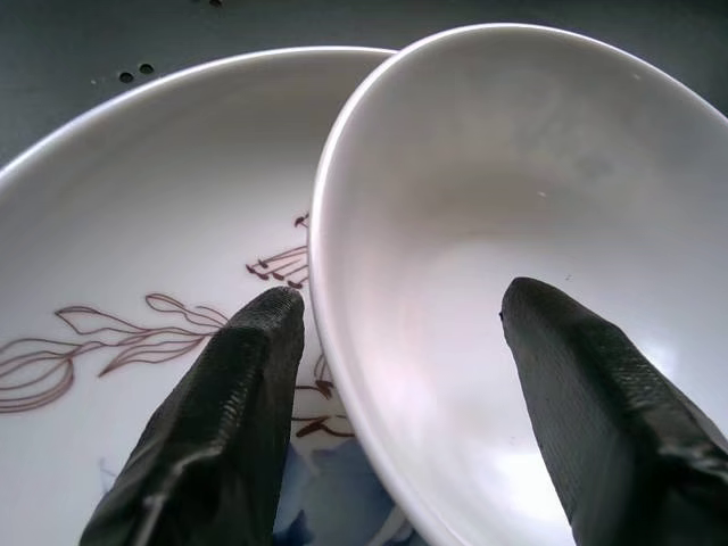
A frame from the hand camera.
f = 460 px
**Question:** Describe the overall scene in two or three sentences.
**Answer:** Two dark gripper fingers are positioned on either side of the rim of a plain white dish. Beside and partly beneath it is another white dish decorated with brown line-drawn leaves and a patch of blue. Both rest on a dark surface with a few small holes in it.

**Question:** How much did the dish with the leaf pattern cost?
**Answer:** The photo can't tell us what the dish cost.

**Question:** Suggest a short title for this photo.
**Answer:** Gripper at a Dish's Rim

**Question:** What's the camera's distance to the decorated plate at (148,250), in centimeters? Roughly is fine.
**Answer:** 12

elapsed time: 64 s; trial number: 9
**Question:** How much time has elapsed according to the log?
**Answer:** The log gives an elapsed time of 64 s.

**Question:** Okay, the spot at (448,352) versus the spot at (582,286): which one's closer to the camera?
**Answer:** spot at (448,352)

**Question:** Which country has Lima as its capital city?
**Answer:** Peru

